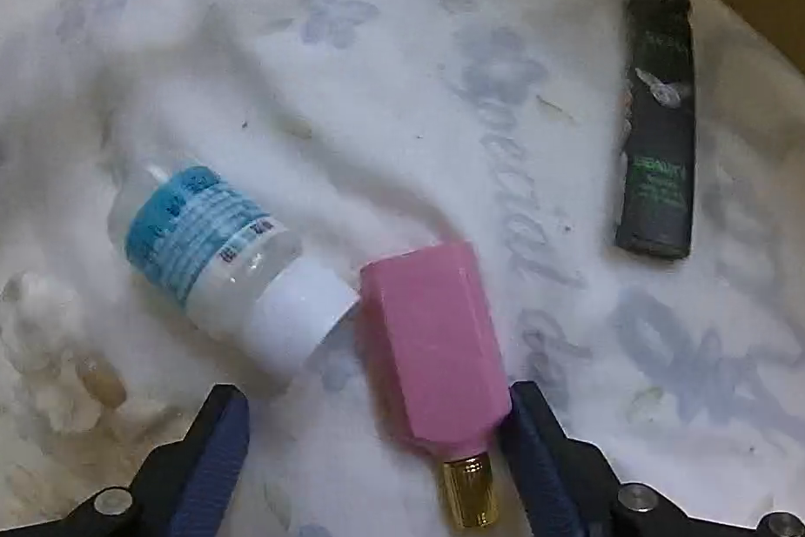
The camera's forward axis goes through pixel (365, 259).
In meters, what is the displacement from the camera's optical center to the blue label? Use the axes x right, y down, z forward.
(-0.037, -0.007, 0.108)
